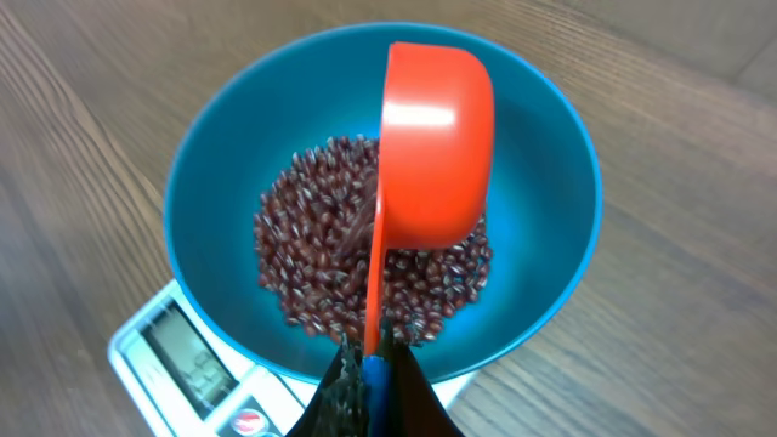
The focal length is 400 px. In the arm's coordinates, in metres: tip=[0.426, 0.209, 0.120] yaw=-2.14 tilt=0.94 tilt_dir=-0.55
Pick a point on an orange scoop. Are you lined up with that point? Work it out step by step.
Orange scoop: pixel (435, 158)
Where the gripper would land if it went straight down: (392, 402)
Offset right in the picture ≈ 0.014 m
Offset up in the picture ≈ 0.051 m
Picture right, in the arm's axes = (cos(yaw), sin(yaw)) = (cos(-2.14), sin(-2.14)) = (-0.539, -0.842)
Picture up, in the arm's axes = (-sin(yaw), cos(yaw)) = (0.842, -0.539)
Move = offset right · picture right + offset up · picture up = 0.014 · (-0.539, -0.842) + 0.051 · (0.842, -0.539) = (0.035, -0.039) m
Target = tip + move = (0.426, 0.209) + (0.035, -0.039) = (0.461, 0.170) m
Length of the move = √(0.035² + (-0.039)²) = 0.052 m
Lined up (within 0.02 m)? 0.052 ≥ 0.02, so no
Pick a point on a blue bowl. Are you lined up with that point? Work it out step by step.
Blue bowl: pixel (300, 98)
Where the gripper would land if it went straight down: (392, 402)
Offset right in the picture ≈ -0.047 m
Offset up in the picture ≈ 0.141 m
Picture right, in the arm's axes = (cos(yaw), sin(yaw)) = (cos(-2.14), sin(-2.14)) = (-0.539, -0.842)
Picture up, in the arm's axes = (-sin(yaw), cos(yaw)) = (0.842, -0.539)
Move = offset right · picture right + offset up · picture up = -0.047 · (-0.539, -0.842) + 0.141 · (0.842, -0.539) = (0.144, -0.036) m
Target = tip + move = (0.426, 0.209) + (0.144, -0.036) = (0.570, 0.173) m
Length of the move = √(0.144² + (-0.036)²) = 0.148 m
Lined up (within 0.02 m)? 0.148 ≥ 0.02, so no
